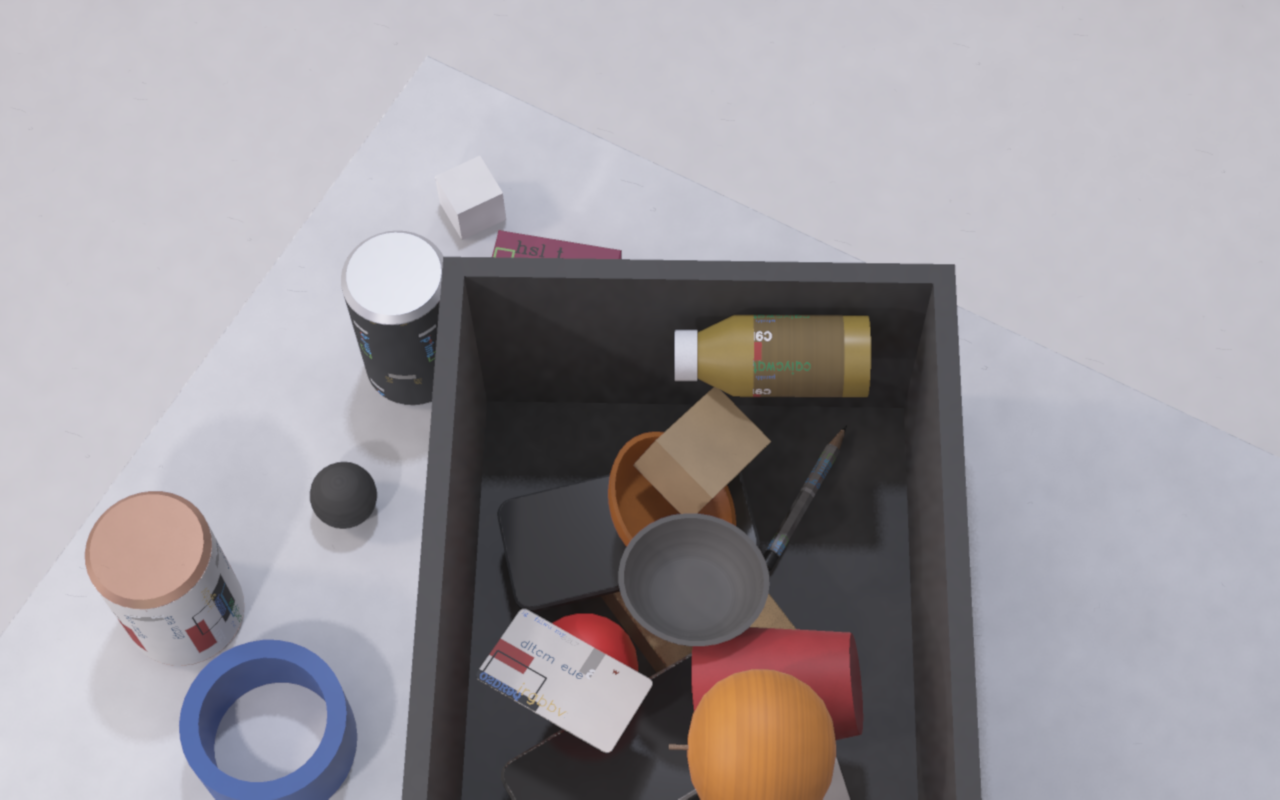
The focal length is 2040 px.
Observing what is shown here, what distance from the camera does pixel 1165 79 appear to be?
242.0 centimetres

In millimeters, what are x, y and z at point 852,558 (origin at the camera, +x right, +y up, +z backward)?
(134, -100, -1292)

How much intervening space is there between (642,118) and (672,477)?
1.268 m

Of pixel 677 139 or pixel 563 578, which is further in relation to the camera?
pixel 677 139

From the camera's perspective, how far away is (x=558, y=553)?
124.6 cm

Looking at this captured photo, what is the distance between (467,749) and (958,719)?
0.323m

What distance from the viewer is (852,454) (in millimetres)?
1323

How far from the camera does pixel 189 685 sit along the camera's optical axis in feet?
4.145

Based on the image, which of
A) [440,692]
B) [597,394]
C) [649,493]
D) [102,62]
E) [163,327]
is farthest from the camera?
[102,62]

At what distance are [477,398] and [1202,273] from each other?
1.268 metres

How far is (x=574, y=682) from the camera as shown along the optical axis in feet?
3.730

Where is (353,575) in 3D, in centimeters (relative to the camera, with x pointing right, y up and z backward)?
(-18.2, -11.1, -129.4)

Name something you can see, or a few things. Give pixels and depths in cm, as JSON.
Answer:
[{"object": "card", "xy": [564, 680], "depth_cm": 113.6}, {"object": "ball", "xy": [343, 495], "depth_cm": 127.4}]

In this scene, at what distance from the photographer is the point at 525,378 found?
4.304 ft

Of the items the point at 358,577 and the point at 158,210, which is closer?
the point at 358,577

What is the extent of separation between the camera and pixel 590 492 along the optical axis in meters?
1.260

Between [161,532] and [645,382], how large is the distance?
0.321m

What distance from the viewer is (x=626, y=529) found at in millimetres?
1184
